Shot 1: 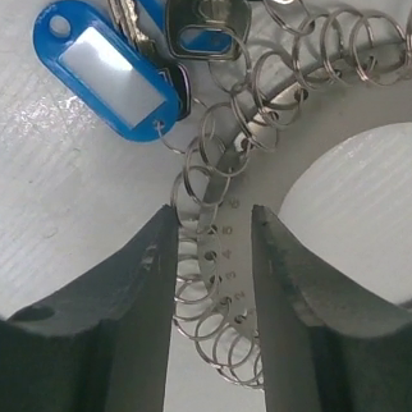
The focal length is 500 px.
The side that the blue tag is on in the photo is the left.
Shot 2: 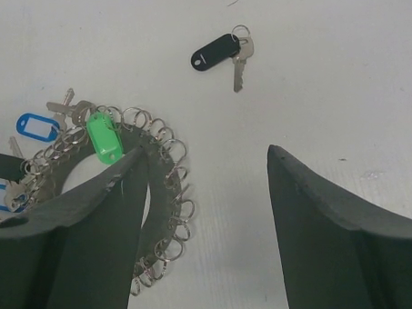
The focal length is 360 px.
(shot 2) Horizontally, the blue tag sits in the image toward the left.
